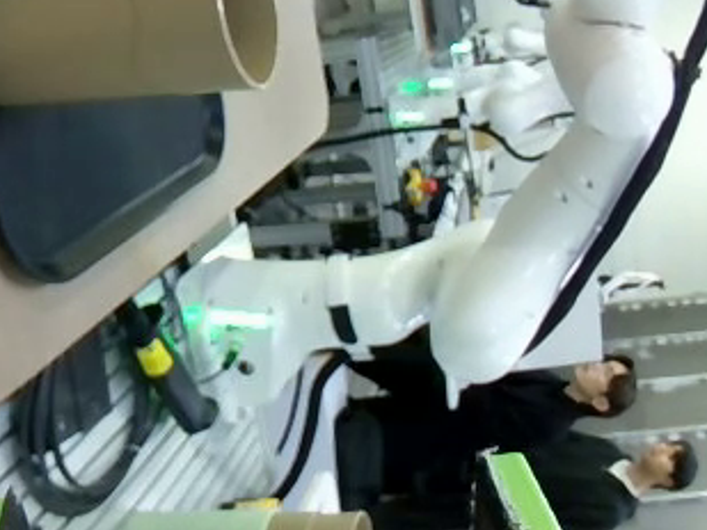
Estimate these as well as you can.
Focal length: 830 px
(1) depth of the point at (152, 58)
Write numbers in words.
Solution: thirty-seven centimetres
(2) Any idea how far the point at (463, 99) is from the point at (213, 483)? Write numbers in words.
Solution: one hundred sixty-six centimetres
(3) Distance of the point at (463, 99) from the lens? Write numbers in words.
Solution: two hundred forty-two centimetres
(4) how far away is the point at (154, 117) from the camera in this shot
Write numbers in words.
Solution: sixty-two centimetres
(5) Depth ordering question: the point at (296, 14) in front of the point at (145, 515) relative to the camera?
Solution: no
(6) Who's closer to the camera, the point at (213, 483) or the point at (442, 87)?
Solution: the point at (213, 483)
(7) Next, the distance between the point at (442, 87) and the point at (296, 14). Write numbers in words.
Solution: one hundred seventy-nine centimetres
